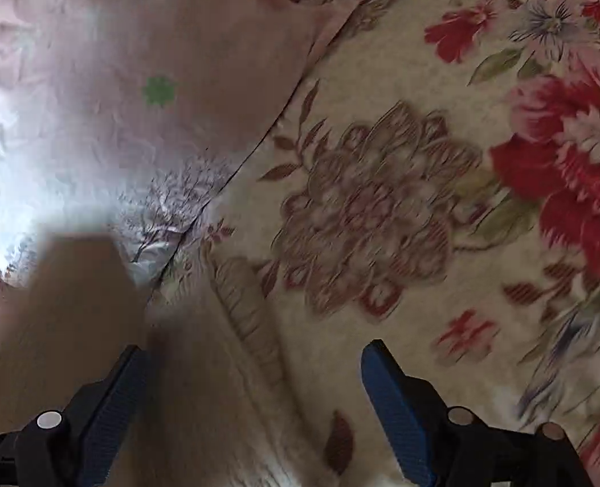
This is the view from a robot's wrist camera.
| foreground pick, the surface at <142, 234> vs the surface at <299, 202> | surface at <299, 202> |
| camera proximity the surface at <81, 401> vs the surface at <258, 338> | surface at <81, 401> |
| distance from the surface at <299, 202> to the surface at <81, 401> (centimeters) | 19.0 |
